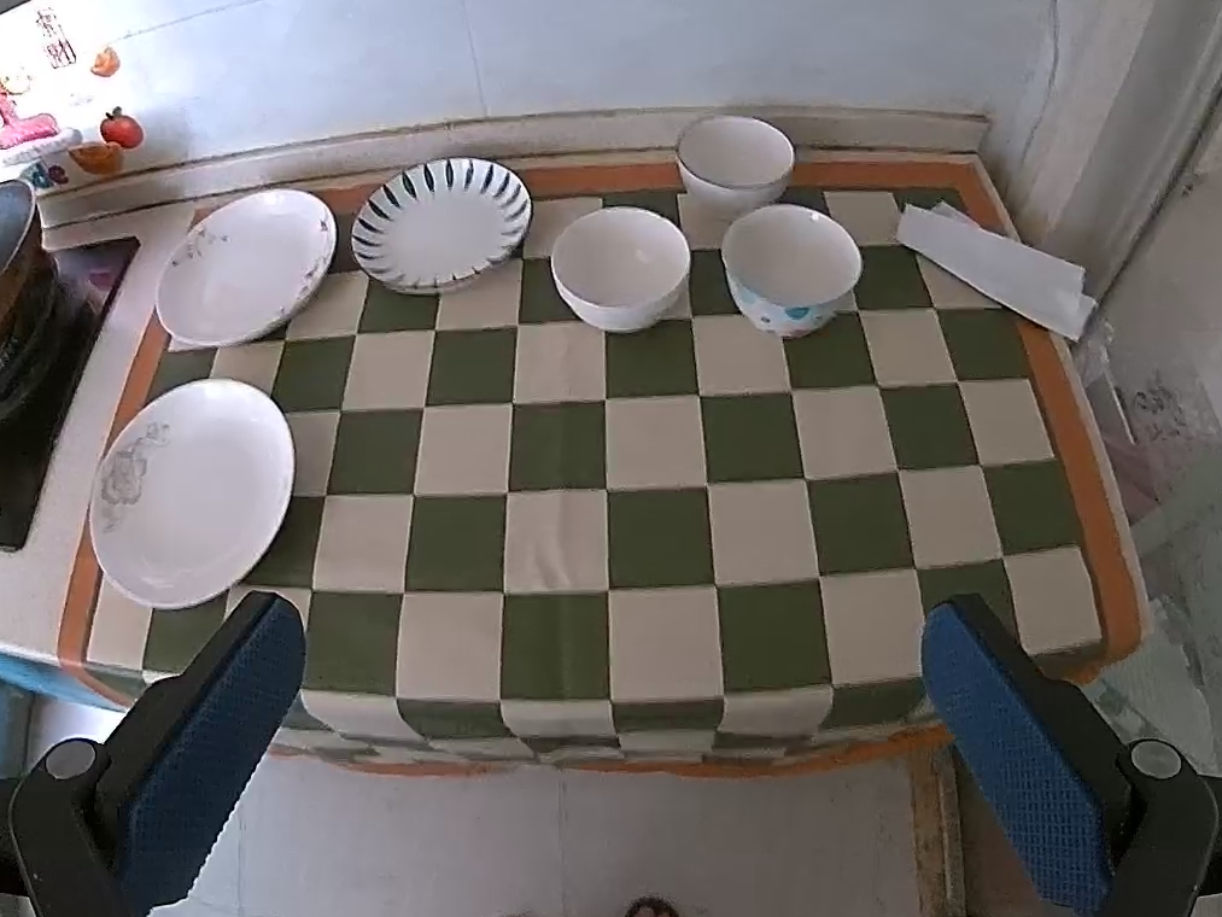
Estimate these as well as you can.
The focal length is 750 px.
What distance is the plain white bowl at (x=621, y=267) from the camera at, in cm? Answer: The camera is 64.7 cm from the plain white bowl at (x=621, y=267).
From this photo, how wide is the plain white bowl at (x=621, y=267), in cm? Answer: That'd be about 11.4 cm.
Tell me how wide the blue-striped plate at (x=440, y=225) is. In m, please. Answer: Roughly 0.177 m.
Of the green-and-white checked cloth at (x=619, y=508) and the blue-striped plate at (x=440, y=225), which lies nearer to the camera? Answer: Going with the green-and-white checked cloth.
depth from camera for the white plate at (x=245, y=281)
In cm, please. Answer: 68.8 cm.
